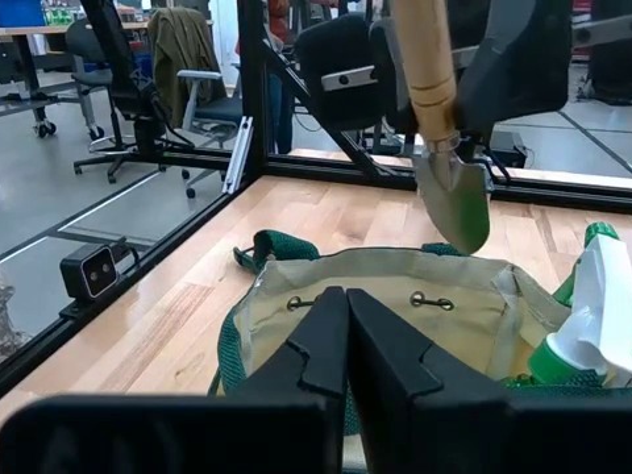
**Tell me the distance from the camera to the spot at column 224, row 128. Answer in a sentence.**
The spot at column 224, row 128 lies at roughly 259 cm from the camera.

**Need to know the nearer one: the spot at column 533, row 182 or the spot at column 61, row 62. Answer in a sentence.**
Of the spot at column 533, row 182 and the spot at column 61, row 62, the lower depth value goes to the spot at column 533, row 182.

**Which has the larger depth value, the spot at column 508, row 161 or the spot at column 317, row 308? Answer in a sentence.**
When the spot at column 508, row 161 and the spot at column 317, row 308 are compared by camera distance, the farther is the spot at column 508, row 161.

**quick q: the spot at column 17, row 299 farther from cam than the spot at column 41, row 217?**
No

